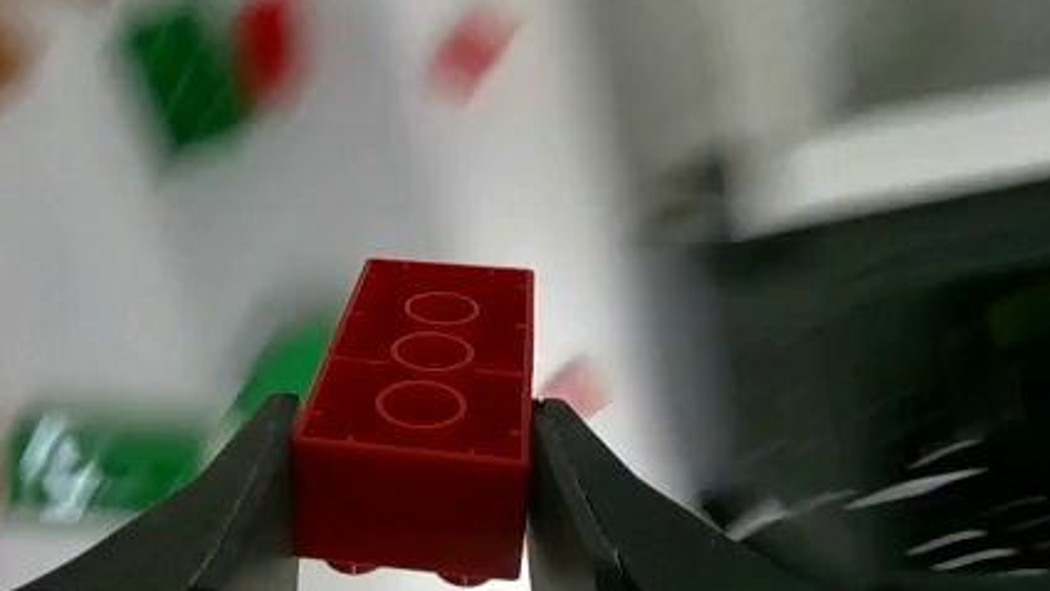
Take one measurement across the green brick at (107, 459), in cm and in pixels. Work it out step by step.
Actual size ≈ 3.2 cm
Opposite edges: (107, 411), (107, 510)
Apparent size = 510 - 411 = 99 px
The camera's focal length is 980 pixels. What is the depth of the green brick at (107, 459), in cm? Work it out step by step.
Distance = focal length × actual size / apparent size = 980 × 3.2 / 99 = 31.7 cm
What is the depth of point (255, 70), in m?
0.299
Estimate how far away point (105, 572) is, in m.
0.081
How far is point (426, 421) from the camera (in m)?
0.135
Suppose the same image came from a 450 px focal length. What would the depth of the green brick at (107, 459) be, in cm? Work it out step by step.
Distance = focal length × actual size / apparent size = 450 × 3.2 / 99 = 14.5 cm
